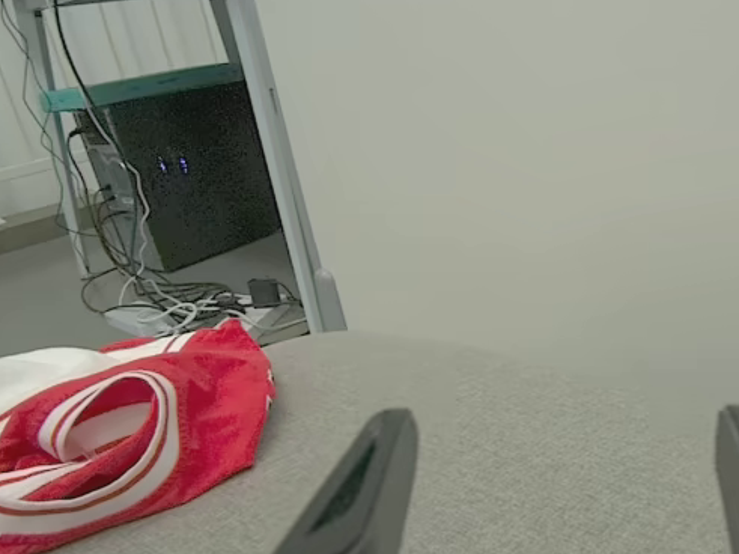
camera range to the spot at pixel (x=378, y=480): 9.2 centimetres
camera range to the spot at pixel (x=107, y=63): 235.6 centimetres
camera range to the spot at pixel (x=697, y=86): 61.8 centimetres
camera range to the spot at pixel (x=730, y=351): 68.3 centimetres
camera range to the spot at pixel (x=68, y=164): 186.9 centimetres
